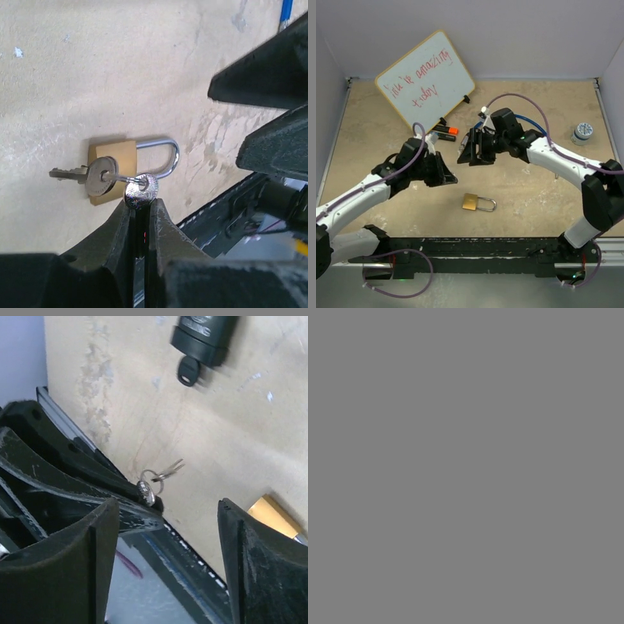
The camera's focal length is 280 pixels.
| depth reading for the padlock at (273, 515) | 24.6 cm |
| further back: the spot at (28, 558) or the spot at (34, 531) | the spot at (34, 531) |
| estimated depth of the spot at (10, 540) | 18.4 cm |
